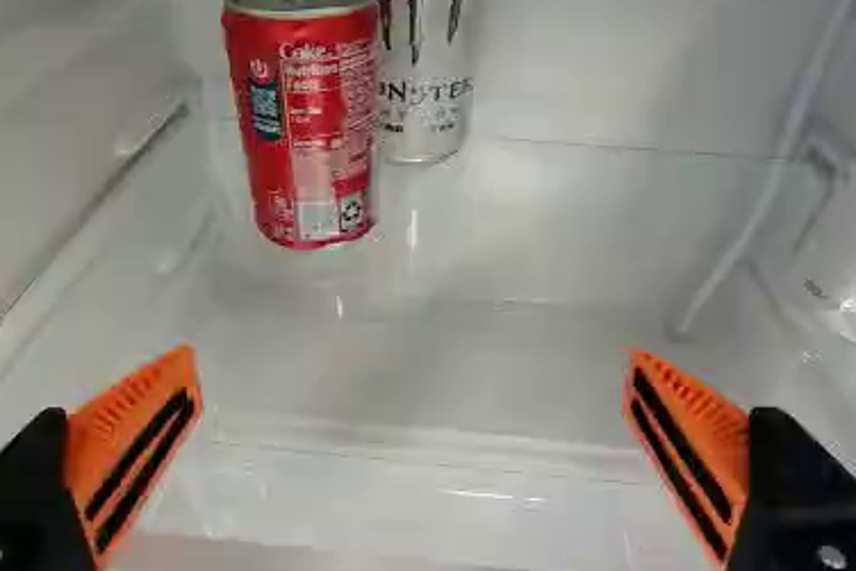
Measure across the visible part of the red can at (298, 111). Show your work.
Actual span: about 5.1 cm
Edges: (237, 111), (374, 111)
Span in the image = 374 - 237 = 137 px
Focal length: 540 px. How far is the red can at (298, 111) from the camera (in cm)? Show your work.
Distance from the camera = focal length * actual span / span in the image = 540 * 5.1 / 137 = 20.1 cm
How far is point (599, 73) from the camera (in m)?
0.314
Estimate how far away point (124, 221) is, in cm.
28.3
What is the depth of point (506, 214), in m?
0.380
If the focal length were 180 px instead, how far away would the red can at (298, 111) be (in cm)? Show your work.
Distance from the camera = focal length * actual span / span in the image = 180 * 5.1 / 137 = 6.7 cm
